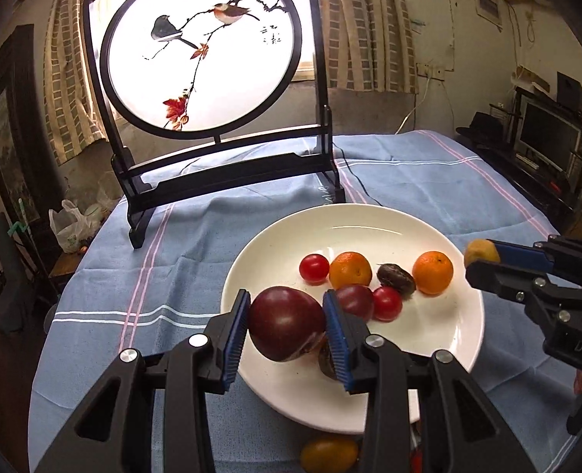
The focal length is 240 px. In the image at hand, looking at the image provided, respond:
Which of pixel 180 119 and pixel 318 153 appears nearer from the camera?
pixel 180 119

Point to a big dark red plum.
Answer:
(285,323)

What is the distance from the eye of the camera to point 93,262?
29.1cm

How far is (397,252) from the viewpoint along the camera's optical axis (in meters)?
0.262

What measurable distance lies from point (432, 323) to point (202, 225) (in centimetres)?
32.3

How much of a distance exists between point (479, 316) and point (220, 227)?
34.1cm

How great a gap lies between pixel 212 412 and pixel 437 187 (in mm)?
478

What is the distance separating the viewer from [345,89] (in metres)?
0.776

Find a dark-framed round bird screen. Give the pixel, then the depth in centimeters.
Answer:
(200, 58), 24.3 centimeters

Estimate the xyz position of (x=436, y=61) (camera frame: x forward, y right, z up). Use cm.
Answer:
(77.1, 73.8, 88.2)

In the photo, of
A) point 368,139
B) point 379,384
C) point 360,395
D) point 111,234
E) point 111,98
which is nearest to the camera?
point 379,384

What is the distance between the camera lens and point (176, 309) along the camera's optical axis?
0.744 ft

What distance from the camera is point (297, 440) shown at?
131 millimetres

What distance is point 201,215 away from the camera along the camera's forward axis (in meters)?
0.361

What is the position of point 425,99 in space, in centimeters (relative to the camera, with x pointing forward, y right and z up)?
(89.3, 67.4, 68.3)

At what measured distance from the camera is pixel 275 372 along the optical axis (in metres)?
0.171

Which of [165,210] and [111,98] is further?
[165,210]

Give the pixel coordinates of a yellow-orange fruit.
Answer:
(327, 456)

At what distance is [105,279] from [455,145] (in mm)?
842

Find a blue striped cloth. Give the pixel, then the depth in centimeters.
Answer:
(423,185), 38.6 centimeters

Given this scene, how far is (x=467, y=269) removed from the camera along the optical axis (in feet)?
0.357

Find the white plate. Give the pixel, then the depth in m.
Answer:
(366, 223), 0.288 m
